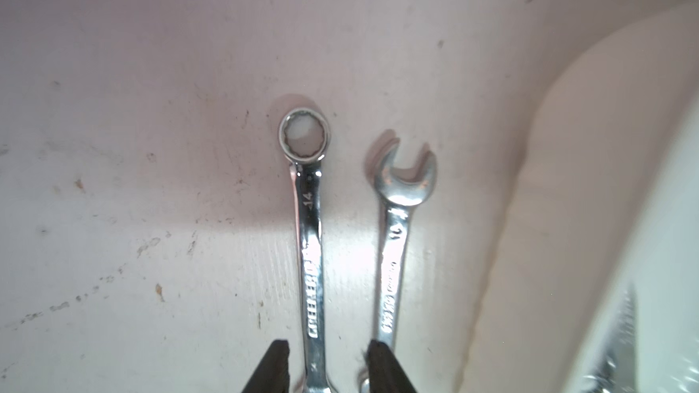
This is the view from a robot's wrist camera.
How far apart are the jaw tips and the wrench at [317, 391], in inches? 3.5
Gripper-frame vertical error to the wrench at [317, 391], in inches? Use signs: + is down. 3.2
